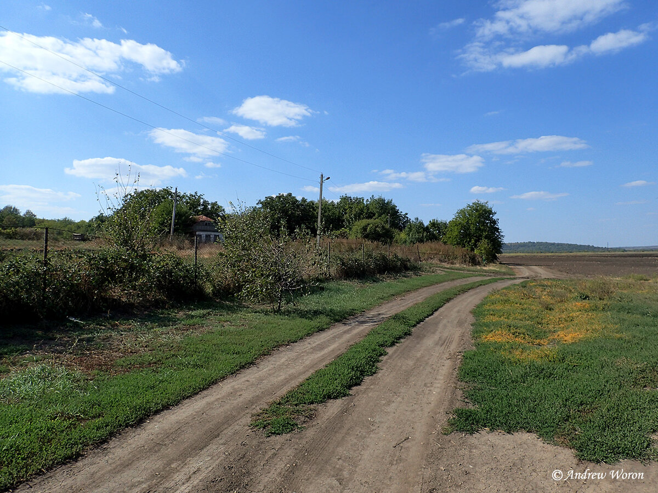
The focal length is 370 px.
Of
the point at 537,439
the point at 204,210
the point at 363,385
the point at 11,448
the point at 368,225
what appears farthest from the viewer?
the point at 204,210

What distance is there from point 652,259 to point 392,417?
90.6m

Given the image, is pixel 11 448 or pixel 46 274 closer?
pixel 11 448

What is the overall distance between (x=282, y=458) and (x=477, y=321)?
30.9 ft

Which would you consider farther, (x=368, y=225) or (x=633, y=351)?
(x=368, y=225)

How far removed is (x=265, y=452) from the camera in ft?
13.2

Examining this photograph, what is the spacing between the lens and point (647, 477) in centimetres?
367

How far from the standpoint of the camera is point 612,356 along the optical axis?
7.27m

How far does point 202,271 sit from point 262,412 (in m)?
8.61

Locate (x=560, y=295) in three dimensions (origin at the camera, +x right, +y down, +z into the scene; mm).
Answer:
(10449, 2219, 16625)

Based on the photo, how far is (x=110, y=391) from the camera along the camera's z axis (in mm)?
5164

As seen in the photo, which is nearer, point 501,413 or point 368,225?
point 501,413

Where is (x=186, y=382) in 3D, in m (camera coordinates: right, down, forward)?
(-2.21, 2.10, 5.70)

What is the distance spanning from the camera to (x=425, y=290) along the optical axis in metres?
19.5

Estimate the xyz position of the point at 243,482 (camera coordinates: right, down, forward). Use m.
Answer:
(-0.82, 2.26, 3.52)

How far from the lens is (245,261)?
12531 millimetres

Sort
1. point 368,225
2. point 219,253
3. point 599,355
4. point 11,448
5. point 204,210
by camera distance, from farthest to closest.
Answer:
point 204,210 → point 368,225 → point 219,253 → point 599,355 → point 11,448

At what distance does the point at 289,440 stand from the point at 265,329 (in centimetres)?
517

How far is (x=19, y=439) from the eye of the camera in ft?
12.6

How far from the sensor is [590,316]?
37.9 feet

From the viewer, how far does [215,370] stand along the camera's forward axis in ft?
20.6

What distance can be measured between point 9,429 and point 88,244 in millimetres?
9188

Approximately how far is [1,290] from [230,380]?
569 centimetres
